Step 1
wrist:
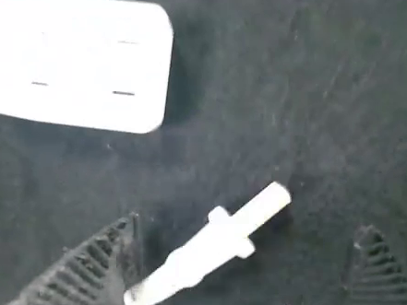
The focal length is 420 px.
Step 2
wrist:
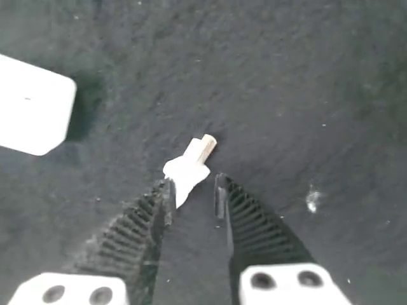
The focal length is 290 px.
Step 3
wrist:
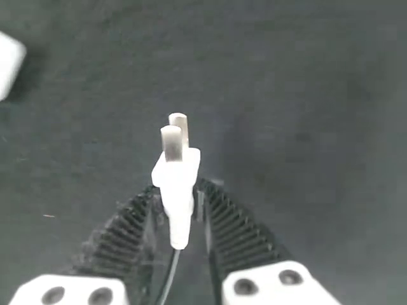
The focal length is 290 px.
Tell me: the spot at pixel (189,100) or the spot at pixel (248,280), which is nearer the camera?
spot at pixel (248,280)

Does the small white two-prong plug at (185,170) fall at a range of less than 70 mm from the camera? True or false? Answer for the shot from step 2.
false

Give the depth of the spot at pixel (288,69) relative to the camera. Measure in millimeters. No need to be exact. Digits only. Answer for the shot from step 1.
121

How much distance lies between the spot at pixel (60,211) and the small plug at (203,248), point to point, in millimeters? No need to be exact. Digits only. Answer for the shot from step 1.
45

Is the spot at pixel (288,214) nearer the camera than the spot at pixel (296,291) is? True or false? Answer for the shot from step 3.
false

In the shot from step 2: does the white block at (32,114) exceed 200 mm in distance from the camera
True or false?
false

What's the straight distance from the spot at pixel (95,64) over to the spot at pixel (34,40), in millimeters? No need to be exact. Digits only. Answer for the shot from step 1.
16

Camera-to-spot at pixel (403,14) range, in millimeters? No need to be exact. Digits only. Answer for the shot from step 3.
166

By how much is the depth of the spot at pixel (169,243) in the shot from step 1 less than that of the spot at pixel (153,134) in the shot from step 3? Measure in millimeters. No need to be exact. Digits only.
35

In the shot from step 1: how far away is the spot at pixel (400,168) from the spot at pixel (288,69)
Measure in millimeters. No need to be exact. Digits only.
42

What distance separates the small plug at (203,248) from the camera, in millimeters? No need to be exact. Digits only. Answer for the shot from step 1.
116

